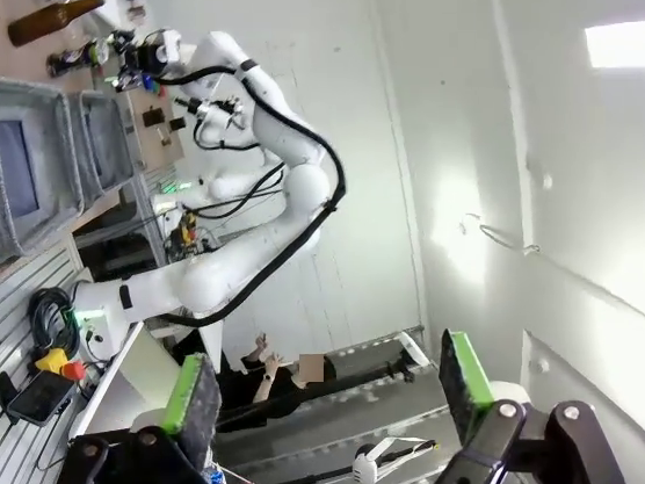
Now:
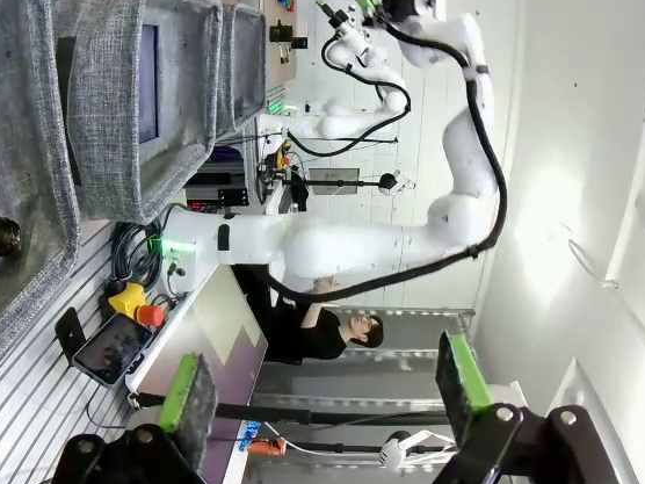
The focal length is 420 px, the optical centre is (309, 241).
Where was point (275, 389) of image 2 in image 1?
[253, 457]
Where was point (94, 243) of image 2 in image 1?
[13, 317]
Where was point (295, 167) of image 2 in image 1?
[205, 240]
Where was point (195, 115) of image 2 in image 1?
[65, 186]
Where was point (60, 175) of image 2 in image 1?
out of view
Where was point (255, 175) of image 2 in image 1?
[164, 253]
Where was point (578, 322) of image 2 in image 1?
[515, 296]
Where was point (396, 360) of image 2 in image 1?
[361, 395]
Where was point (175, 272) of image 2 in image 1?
[93, 338]
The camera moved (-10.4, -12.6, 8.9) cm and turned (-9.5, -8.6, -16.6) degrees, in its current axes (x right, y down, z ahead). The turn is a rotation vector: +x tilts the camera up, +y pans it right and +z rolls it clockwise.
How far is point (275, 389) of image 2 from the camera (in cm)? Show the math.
In image 1: (253, 457)
Lens distortion: too large to triangulate
Depth by eye ≈ 372.2 cm
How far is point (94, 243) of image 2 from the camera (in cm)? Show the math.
In image 1: (13, 317)
Lens distortion: too large to triangulate
Depth by eye ≈ 65.1 cm
